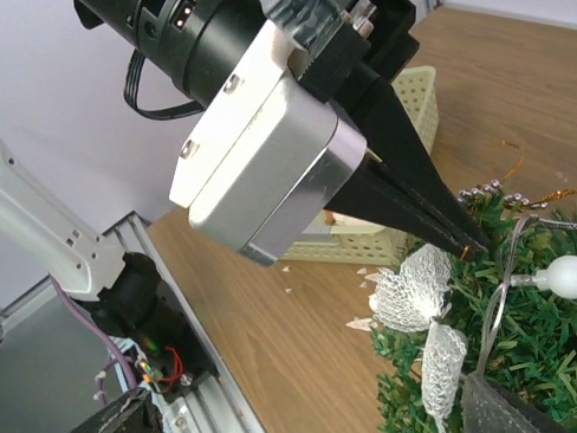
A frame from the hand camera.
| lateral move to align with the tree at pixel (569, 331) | 9.8 centimetres right |
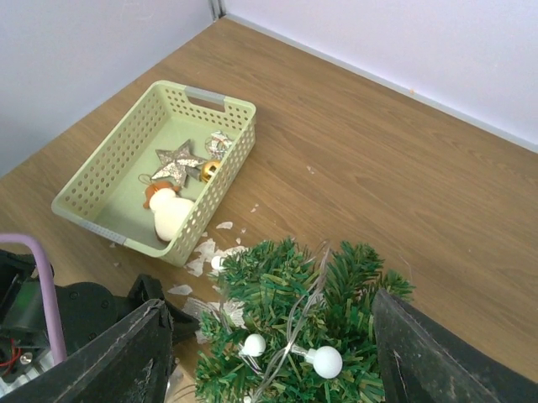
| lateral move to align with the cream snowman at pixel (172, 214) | 15.4 centimetres left |
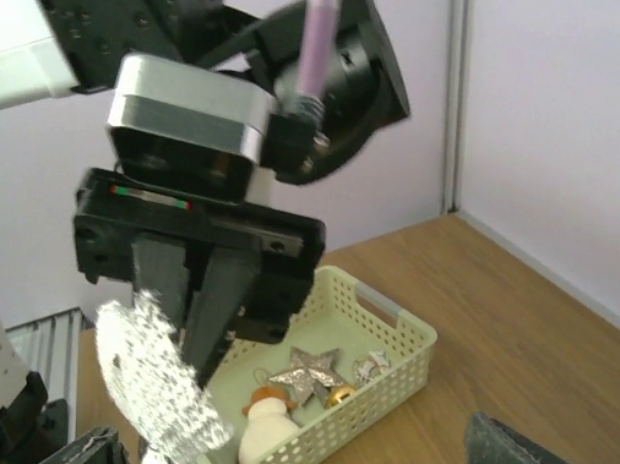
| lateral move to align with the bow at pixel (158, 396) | 2.9 centimetres left |
